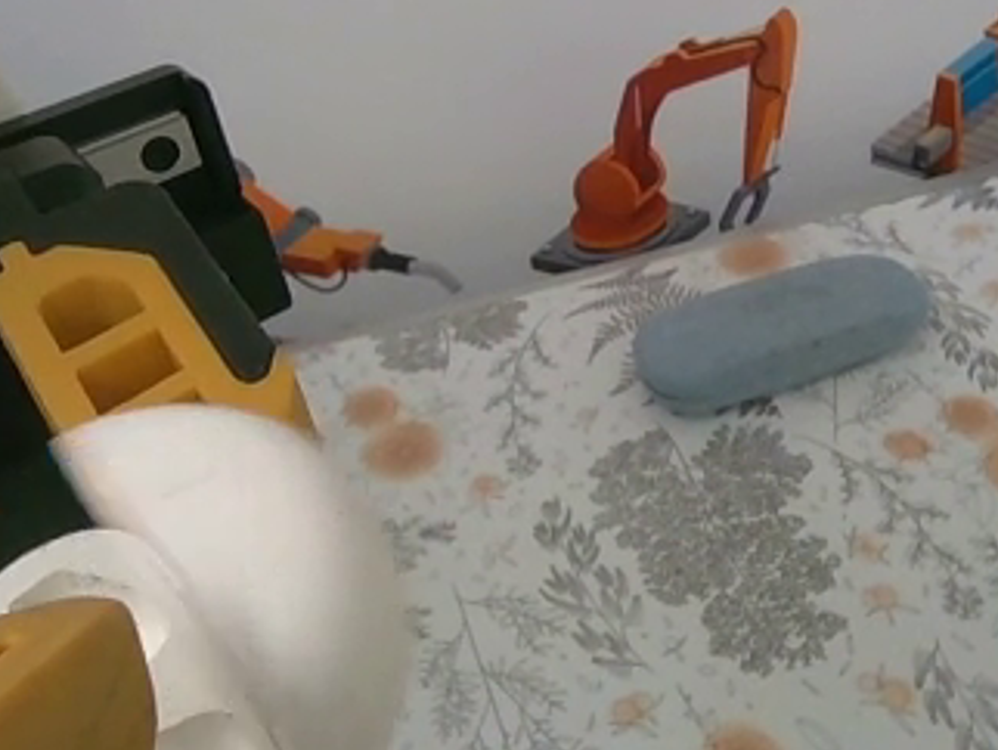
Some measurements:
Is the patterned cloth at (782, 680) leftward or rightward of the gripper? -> To grasp the patterned cloth at (782, 680), the jaws have to slide right.
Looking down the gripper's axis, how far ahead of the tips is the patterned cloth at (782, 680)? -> Ignoring sideways offset, the patterned cloth at (782, 680) is ahead of the fingertips along the approach axis by 291mm.
